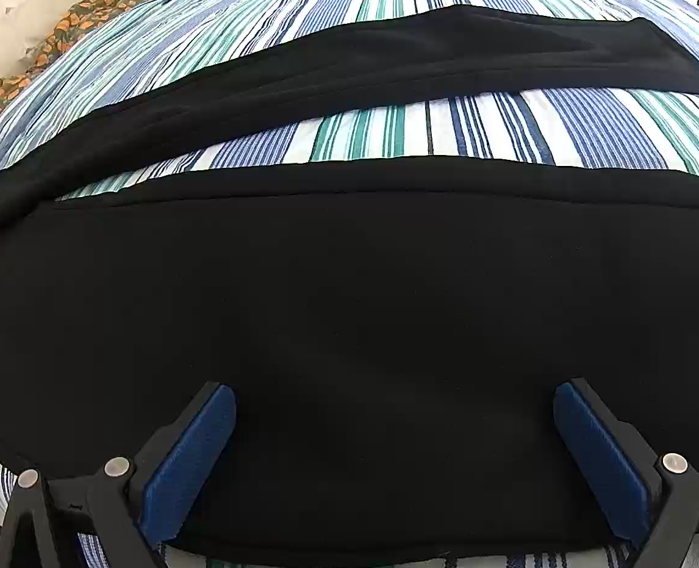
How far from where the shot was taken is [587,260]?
0.112 m

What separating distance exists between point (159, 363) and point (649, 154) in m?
0.249

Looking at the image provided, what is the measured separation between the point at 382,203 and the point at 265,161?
89mm

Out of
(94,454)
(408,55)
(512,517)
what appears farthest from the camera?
(408,55)

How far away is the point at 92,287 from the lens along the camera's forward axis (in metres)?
0.162

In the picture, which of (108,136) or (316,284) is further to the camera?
(108,136)

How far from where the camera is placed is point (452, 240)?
12.7 cm

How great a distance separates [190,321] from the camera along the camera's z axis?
0.137 metres

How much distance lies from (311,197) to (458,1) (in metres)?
0.336

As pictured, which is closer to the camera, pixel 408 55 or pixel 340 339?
pixel 340 339

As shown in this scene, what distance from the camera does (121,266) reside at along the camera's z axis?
16.3 cm

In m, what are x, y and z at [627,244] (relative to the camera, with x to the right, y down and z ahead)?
(0.101, -0.014, 0.109)

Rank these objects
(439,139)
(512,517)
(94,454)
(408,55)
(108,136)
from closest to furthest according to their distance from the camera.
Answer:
(512,517) < (94,454) < (439,139) < (408,55) < (108,136)

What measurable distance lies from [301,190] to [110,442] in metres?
0.134

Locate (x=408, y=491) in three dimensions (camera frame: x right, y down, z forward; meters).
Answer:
(0.015, 0.057, 0.091)

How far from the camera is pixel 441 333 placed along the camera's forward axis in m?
0.112

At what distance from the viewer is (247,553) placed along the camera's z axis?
0.087 metres

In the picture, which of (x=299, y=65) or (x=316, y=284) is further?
(x=299, y=65)

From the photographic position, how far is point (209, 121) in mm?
225

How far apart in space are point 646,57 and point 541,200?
0.239 meters

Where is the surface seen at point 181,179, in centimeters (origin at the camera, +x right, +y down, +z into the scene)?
(-9.6, -5.8, 19.1)

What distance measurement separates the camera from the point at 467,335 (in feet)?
0.359

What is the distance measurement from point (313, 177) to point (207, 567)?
0.529 ft
